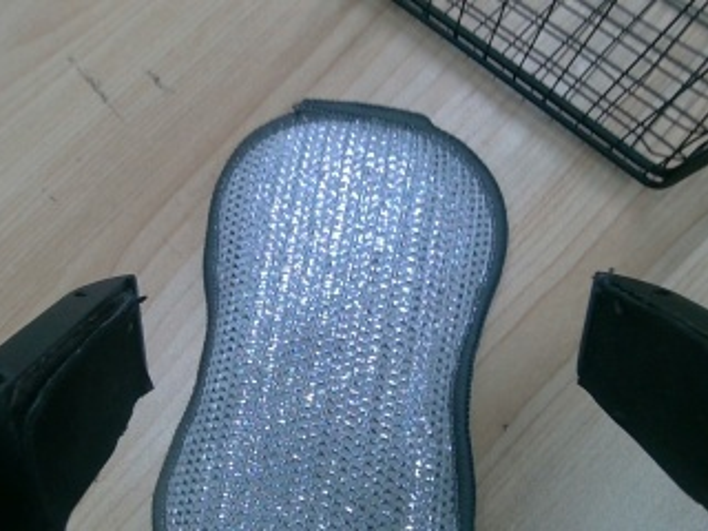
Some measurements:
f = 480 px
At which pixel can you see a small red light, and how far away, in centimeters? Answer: The camera can't see the small red light from here.
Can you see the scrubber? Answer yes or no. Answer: Yes
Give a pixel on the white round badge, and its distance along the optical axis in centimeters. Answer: This image doesn't seem to have a white round badge in it.
